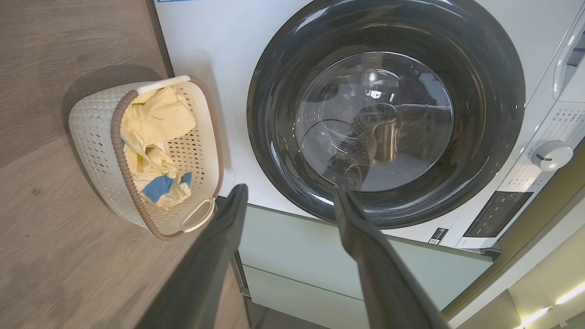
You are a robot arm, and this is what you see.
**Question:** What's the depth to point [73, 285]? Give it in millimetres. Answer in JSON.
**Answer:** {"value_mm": 392}

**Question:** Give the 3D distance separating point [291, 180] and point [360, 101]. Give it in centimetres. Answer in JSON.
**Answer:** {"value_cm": 23.5}

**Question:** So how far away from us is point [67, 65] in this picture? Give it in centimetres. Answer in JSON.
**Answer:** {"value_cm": 33.6}

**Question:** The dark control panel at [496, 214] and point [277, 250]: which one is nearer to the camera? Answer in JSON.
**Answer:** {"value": "dark control panel at [496, 214]"}

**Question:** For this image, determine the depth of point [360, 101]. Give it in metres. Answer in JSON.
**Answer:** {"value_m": 0.450}

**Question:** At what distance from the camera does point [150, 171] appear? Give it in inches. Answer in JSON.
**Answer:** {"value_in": 16.7}

